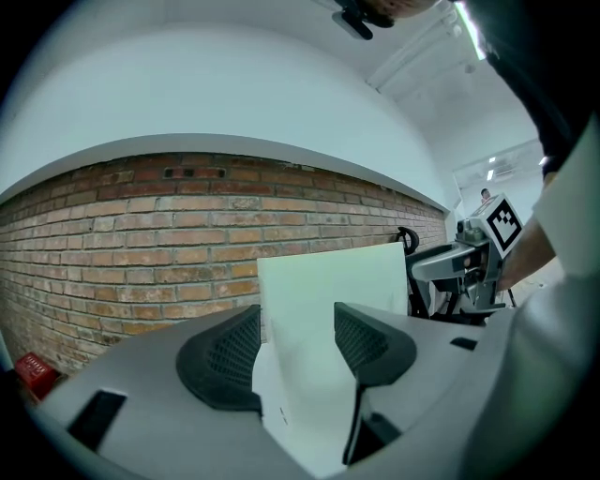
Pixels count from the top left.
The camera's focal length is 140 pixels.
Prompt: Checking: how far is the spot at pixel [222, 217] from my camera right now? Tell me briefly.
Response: About 17.6 inches.

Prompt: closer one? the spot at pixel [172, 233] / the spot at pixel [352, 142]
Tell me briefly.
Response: The spot at pixel [172, 233] is nearer the lens.

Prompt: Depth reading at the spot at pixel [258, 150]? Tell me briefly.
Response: Estimated at 17.5 inches.

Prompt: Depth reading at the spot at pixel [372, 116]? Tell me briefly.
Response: Roughly 31.1 inches.

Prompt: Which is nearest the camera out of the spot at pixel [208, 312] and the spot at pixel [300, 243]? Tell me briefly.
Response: The spot at pixel [208, 312] is closest.

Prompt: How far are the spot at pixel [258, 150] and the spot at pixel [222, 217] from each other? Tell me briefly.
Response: Somewhere around 10.4 inches.

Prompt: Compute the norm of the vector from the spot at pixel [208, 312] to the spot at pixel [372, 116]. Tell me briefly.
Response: Roughly 58.1 inches.

